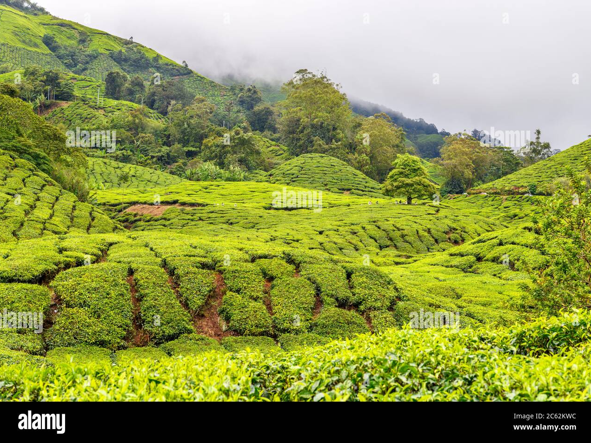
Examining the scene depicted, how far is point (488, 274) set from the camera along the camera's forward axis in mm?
26800

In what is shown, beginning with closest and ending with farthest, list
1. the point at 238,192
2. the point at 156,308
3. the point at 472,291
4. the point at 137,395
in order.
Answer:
the point at 137,395
the point at 156,308
the point at 472,291
the point at 238,192

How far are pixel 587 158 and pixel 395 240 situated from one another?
24774mm

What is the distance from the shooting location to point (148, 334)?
12302 millimetres

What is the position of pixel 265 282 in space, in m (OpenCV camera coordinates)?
(-1.24, 2.50, 15.73)

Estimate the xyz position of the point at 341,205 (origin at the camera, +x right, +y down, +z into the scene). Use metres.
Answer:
(6.69, -2.34, 55.03)

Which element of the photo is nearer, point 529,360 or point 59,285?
point 529,360

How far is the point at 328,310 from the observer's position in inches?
553

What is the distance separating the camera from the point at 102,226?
2991 centimetres

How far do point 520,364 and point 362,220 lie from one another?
125ft

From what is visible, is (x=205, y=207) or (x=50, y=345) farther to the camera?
(x=205, y=207)

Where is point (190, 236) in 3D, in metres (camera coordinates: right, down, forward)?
(-6.49, 0.92, 23.68)

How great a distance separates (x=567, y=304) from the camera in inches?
484

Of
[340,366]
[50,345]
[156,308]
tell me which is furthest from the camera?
[156,308]

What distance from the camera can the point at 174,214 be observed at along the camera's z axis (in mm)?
44374

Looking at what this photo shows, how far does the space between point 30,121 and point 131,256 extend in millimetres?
27975

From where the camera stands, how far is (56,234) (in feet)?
72.2

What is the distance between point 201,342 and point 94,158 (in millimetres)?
76691

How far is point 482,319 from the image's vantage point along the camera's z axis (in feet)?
53.5

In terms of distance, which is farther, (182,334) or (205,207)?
(205,207)

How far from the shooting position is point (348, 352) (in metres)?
5.80

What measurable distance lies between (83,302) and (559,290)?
15703 mm

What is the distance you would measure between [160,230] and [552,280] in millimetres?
32801
